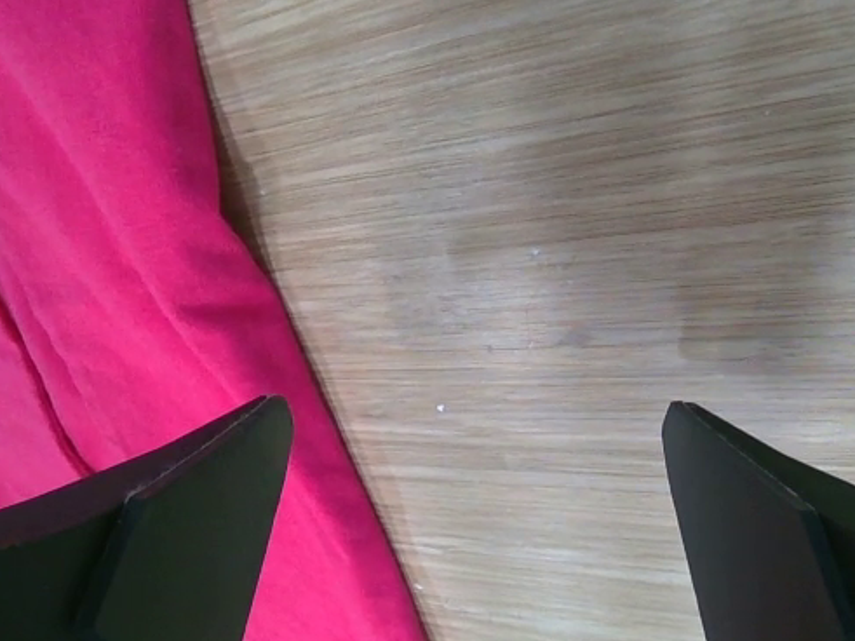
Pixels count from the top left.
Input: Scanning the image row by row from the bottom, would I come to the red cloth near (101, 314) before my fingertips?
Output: No.
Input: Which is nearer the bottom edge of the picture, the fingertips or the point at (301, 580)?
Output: The point at (301, 580) is nearer the bottom of the picture than the fingertips.
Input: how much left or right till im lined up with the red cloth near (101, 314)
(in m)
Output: From here, 0.130 m left.
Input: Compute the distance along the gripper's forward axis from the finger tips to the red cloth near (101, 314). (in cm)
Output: 7.1 cm forward.
